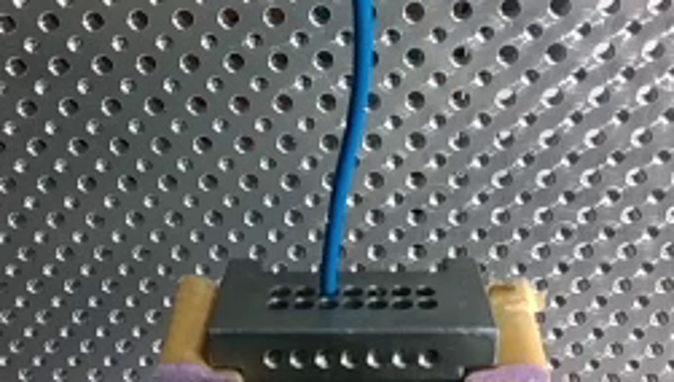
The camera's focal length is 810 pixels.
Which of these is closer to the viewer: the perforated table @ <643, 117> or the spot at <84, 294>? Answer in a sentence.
Of the perforated table @ <643, 117> and the spot at <84, 294>, the shallower in depth is the perforated table @ <643, 117>.

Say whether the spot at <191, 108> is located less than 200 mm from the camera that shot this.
Nope.

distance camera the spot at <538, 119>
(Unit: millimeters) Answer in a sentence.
From the viewpoint of this photo, the spot at <538, 119> is 360 mm away.

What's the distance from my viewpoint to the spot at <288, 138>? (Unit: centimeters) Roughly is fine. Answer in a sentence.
The spot at <288, 138> has a depth from the camera of 38 cm.

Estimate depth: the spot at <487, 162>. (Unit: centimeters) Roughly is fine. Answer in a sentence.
The spot at <487, 162> appears at a camera distance of 37 cm.

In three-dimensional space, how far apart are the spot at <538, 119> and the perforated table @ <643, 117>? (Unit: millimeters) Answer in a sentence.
The perforated table @ <643, 117> lies at a distance from the spot at <538, 119> of about 45 mm.

